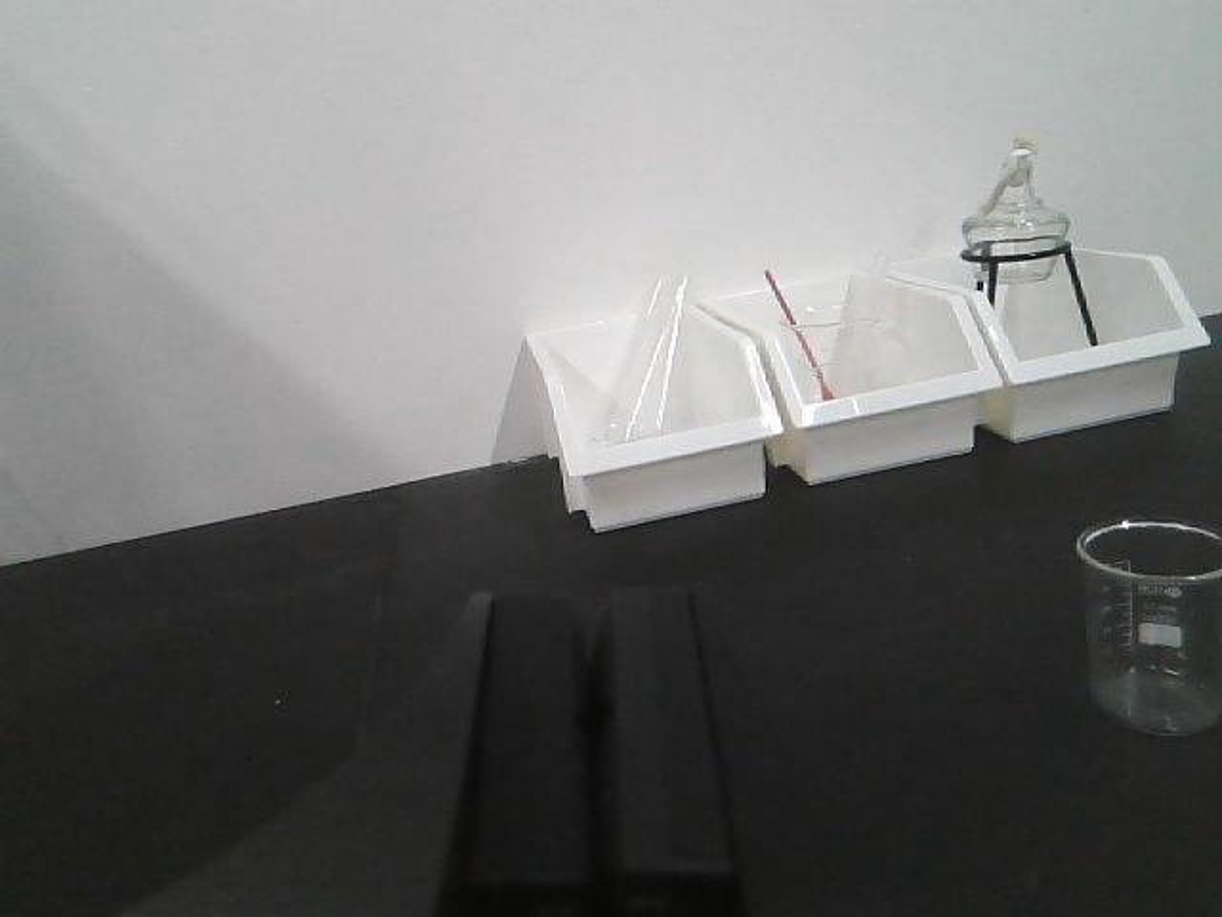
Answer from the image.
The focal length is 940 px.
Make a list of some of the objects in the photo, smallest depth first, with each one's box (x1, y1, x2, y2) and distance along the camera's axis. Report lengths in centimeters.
- clear glass beaker: [1077, 518, 1222, 736]; 36.1 cm
- white plastic bin: [890, 248, 1209, 441]; 71.3 cm
- white plastic bin: [527, 309, 781, 531]; 72.3 cm
- clear glass bottle: [962, 138, 1069, 285]; 72.8 cm
- black metal tripod stand: [960, 239, 1098, 346]; 73.4 cm
- white plastic bin: [705, 275, 1001, 483]; 75.8 cm
- clear glass tube: [601, 277, 687, 445]; 83.0 cm

